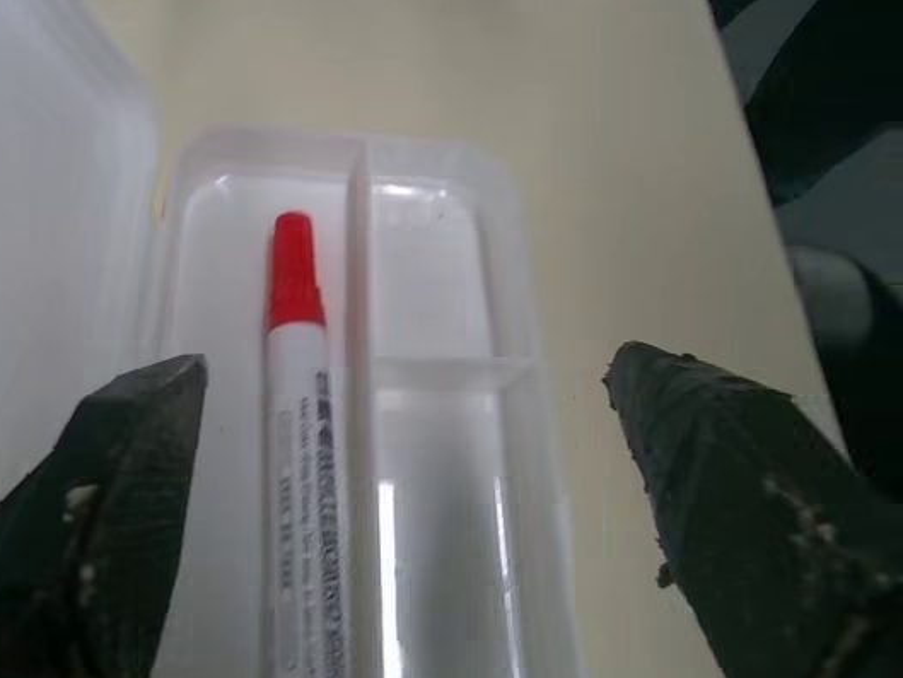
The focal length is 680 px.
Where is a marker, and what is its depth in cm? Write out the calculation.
Location: (306, 508)
Opposite edges: (268, 468), (338, 467)
Span in the image = sqrt((338 - 268)^2 + (468 - 467)^2) = 70 px
Physical span: about 1.6 cm
Depth = focal length * physical span / span in the image = 680 * 1.6 / 70 = 15.5 cm
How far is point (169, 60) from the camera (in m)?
0.200
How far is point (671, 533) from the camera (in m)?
0.085
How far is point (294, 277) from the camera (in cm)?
16.6
